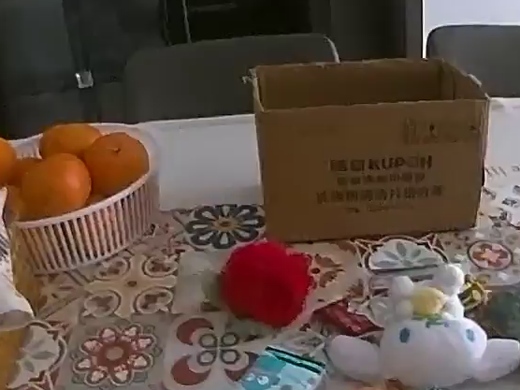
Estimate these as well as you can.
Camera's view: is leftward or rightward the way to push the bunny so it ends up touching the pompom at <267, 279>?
Leftward.

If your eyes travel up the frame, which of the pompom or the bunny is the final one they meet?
The pompom.

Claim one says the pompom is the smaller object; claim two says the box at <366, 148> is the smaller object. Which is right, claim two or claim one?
Claim one.

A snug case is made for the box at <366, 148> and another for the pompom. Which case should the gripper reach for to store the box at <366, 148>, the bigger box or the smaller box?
The bigger box.

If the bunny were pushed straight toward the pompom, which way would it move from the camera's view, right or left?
Left.

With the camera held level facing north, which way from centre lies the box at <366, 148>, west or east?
East.

